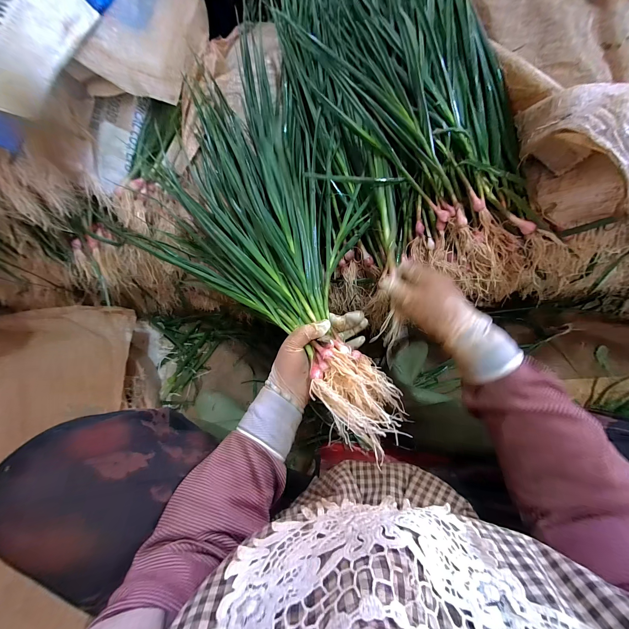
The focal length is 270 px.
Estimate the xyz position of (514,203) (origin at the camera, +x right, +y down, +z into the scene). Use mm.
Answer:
(285, -158, 386)

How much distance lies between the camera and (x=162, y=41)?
439mm

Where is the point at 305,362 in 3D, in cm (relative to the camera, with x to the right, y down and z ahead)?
(-1.1, 5.8, 32.7)

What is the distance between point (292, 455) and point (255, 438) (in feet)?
1.22

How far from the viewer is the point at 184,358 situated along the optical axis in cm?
66.3

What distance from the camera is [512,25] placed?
1.300 ft

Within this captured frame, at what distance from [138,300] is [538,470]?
2.453 feet

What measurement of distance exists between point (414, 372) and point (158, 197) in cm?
60.9

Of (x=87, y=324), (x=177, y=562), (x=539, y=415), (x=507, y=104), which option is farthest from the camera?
(x=87, y=324)

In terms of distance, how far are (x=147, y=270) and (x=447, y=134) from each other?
54.0 cm

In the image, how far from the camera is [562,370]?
647mm

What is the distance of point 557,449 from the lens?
0.769ft

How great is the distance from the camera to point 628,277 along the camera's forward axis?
46.9cm

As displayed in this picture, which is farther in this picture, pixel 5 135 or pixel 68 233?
pixel 68 233

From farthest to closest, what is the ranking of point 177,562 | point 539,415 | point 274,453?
point 274,453
point 539,415
point 177,562

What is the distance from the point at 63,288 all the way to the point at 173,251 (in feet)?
1.09

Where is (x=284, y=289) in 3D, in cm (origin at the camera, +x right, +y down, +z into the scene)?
(-4.1, -3.4, 36.6)

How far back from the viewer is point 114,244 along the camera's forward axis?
0.47 m

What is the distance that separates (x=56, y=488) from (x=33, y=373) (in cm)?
56.2

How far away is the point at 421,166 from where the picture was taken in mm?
369

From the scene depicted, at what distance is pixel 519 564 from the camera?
0.17 meters

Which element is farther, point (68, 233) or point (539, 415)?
point (68, 233)
